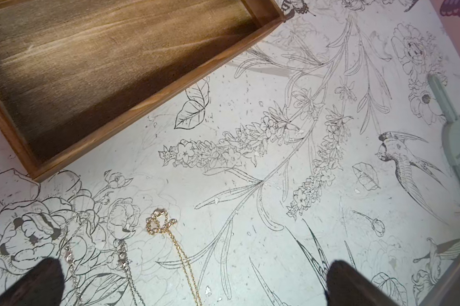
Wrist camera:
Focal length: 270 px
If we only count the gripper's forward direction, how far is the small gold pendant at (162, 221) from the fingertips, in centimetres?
12.0 cm
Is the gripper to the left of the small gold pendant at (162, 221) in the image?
No
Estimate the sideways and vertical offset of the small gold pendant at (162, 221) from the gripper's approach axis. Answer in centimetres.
3.1 cm to the left / 10.1 cm down
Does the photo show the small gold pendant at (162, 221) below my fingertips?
No
